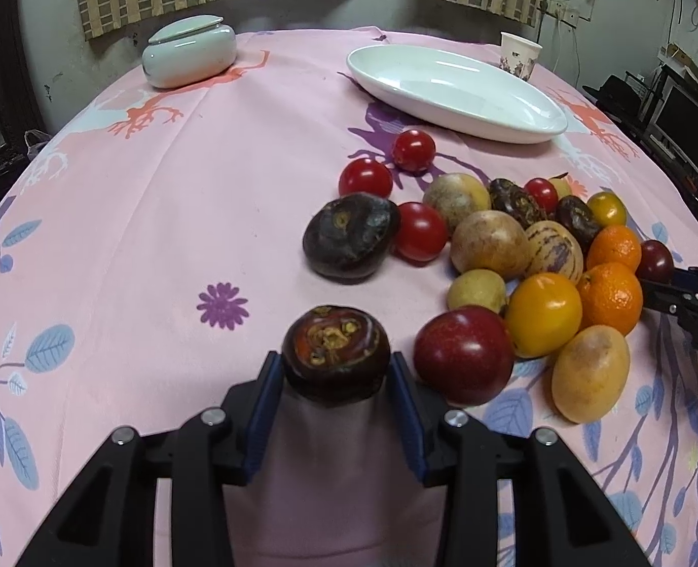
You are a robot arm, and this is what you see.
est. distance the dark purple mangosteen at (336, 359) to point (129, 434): 7.1 cm.
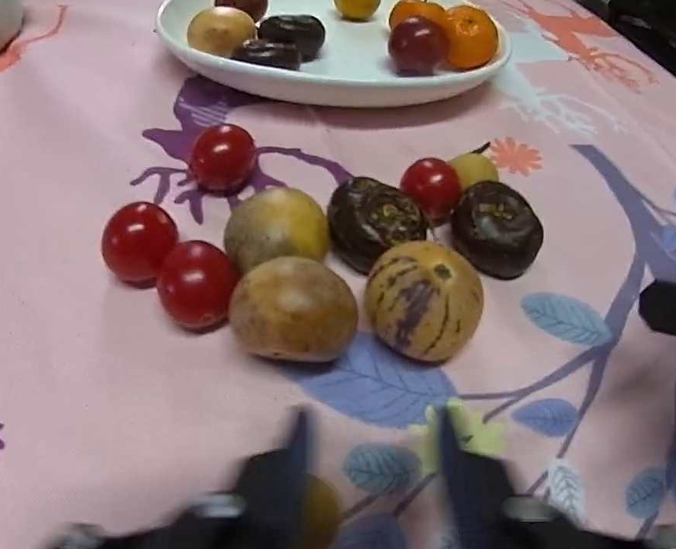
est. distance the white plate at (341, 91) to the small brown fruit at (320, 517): 19.7 cm.
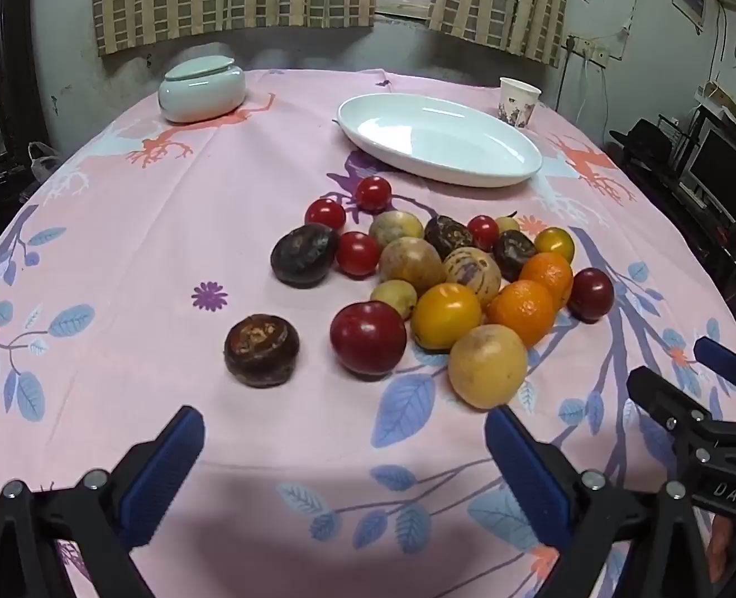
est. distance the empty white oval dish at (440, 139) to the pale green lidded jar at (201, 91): 33.5 cm.
